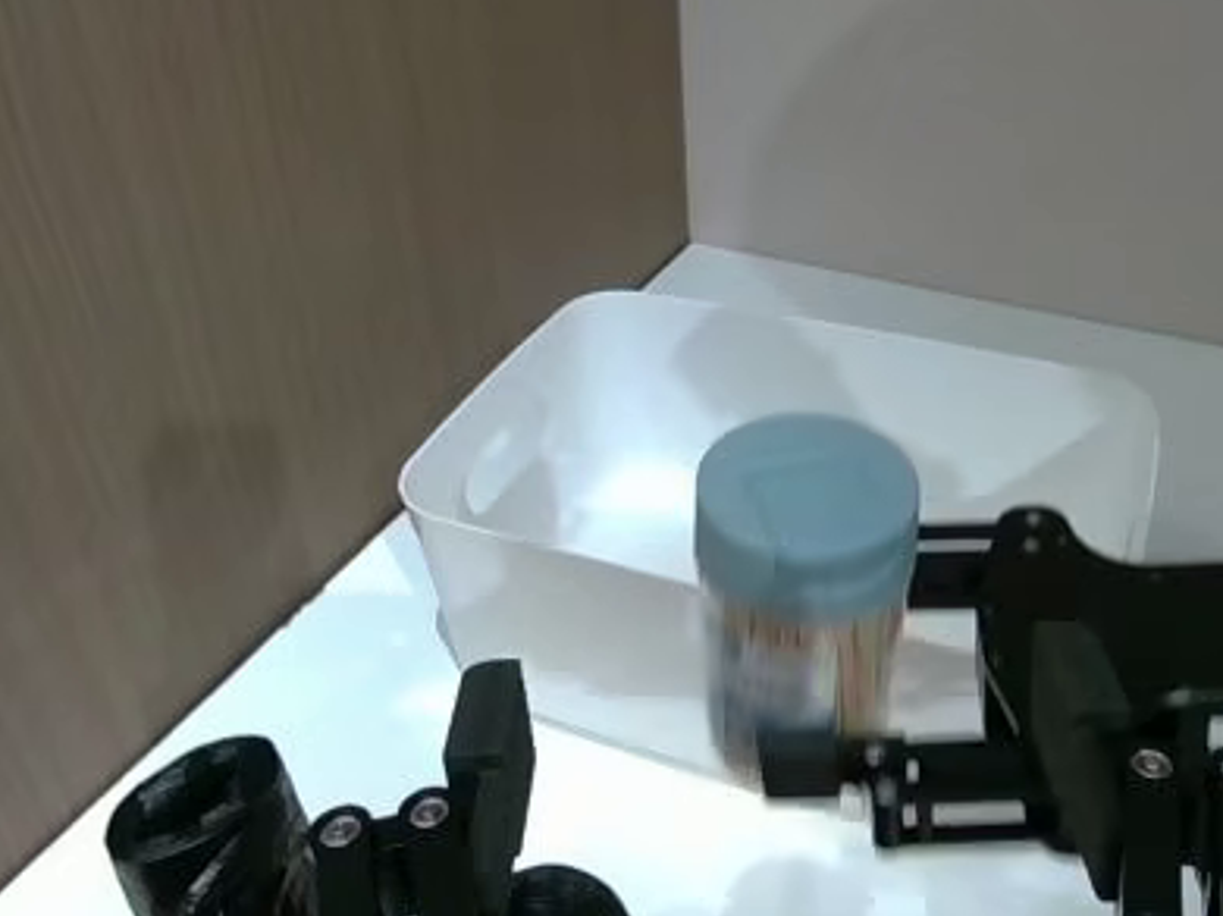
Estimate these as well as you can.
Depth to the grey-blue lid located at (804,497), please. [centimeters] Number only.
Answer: 27.1
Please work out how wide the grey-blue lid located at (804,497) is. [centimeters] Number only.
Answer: 4.7
